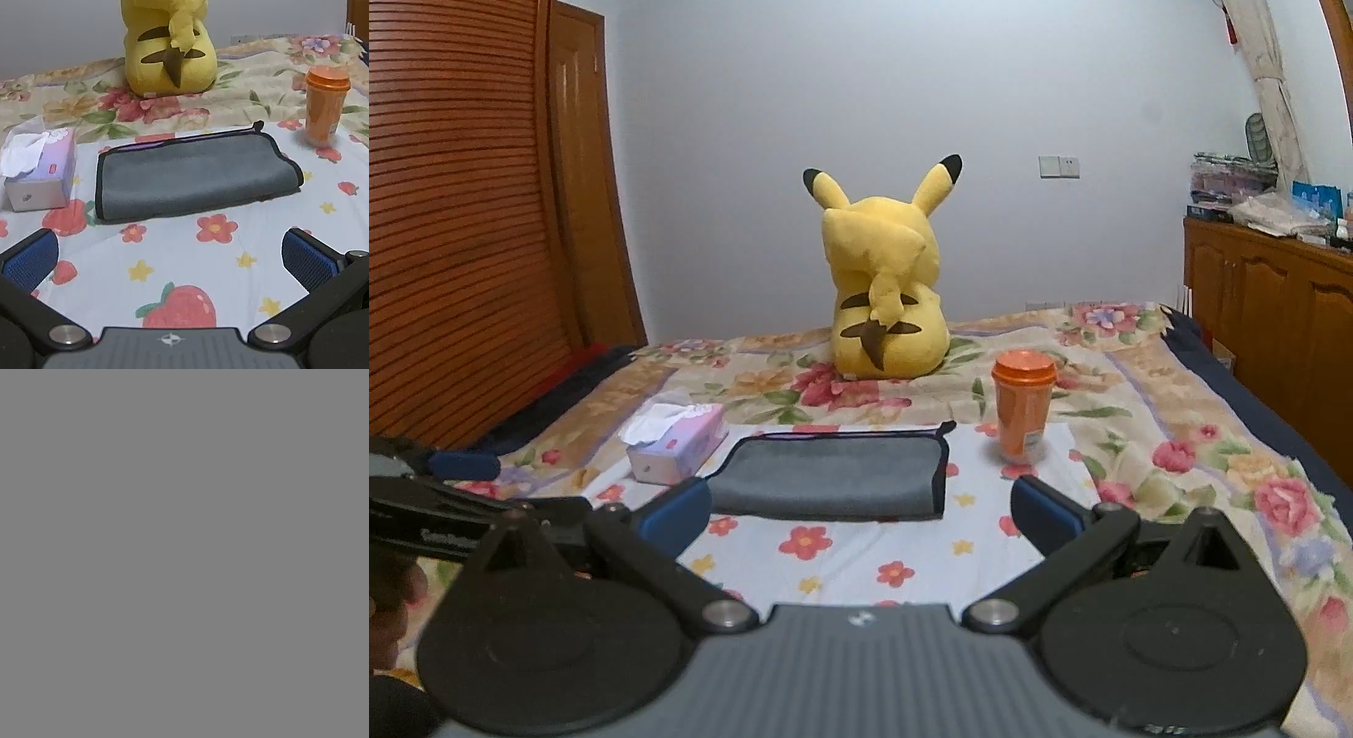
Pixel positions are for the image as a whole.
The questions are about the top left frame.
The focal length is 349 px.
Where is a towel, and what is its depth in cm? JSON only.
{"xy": [198, 176], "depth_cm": 51.4}
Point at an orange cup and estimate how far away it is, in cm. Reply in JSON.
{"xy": [326, 113], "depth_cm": 54.9}
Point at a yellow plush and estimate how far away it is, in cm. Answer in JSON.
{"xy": [170, 15], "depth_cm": 75.5}
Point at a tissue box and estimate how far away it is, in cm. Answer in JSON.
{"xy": [39, 174], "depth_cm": 46.7}
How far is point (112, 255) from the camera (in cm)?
40.8
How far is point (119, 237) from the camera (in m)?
0.43
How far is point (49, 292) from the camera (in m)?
0.36
